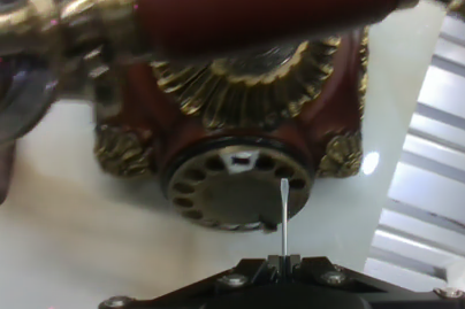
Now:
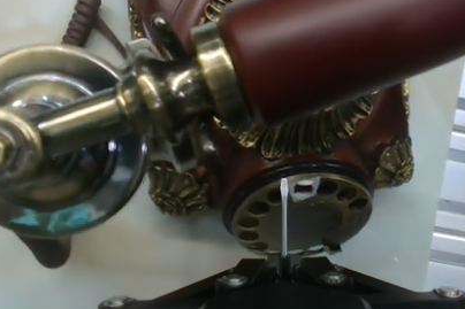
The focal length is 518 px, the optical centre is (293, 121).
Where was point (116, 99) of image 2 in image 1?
[9, 16]
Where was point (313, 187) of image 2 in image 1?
[251, 161]
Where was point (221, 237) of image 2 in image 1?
[161, 203]
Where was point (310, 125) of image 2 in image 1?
[252, 99]
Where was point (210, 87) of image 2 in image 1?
[104, 16]
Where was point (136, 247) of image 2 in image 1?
[77, 204]
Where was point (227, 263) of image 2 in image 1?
[167, 233]
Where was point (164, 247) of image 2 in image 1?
[105, 208]
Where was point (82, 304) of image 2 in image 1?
[15, 254]
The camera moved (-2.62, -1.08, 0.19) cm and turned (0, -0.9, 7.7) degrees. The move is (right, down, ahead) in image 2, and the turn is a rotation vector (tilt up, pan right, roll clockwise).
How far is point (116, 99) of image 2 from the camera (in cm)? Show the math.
Match in image 1: (9, 16)
Lens distortion: small
Without the rotation = (9, 16) rotated by (0, 0.9, -7.7) degrees = (8, 55)
Shift in x = 8 - 116 = -108 px
Pixels from centre = 8 - 293 = -285 px
Depth = (focal length × move right - pixels from centre × move ahead) / shift = (518 × (-2.62) - (-285) × 0.19) / (-108) = (-1357.16 - (-54.15)) / (-108) = -1303.01 / (-108) = 12.1 cm
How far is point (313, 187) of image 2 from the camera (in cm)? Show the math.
Match in image 1: (251, 161)
Lens distortion: small
Without the rotation = (251, 161) rotated by (0, 0.9, -7.7) degrees = (265, 166)
Shift in x = 265 - 313 = -48 px
Pixels from centre = 265 - 293 = -28 px
Depth = (focal length × move right - pixels from centre × move ahead) / shift = (518 × (-2.62) - (-28) × 0.19) / (-48) = (-1357.16 - (-5.32)) / (-48) = -1351.84 / (-48) = 28.2 cm
